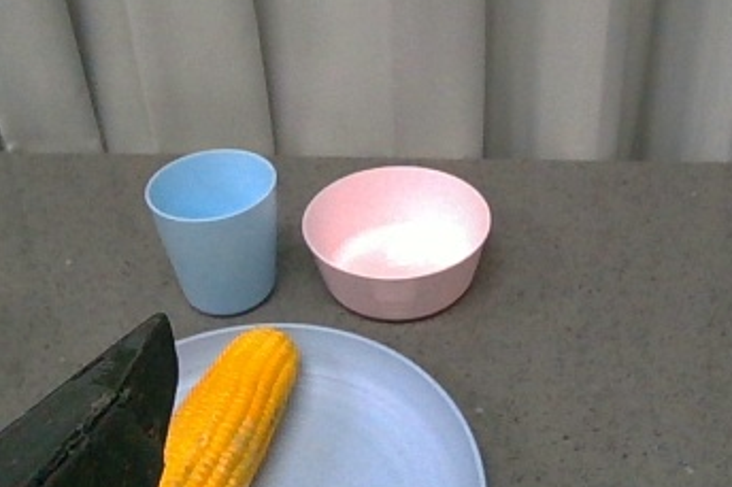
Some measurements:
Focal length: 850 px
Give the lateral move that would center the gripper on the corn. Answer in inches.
4.3 inches left.

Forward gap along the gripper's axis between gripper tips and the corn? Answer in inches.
7.9 inches.

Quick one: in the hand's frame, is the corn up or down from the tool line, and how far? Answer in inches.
9.5 inches down.

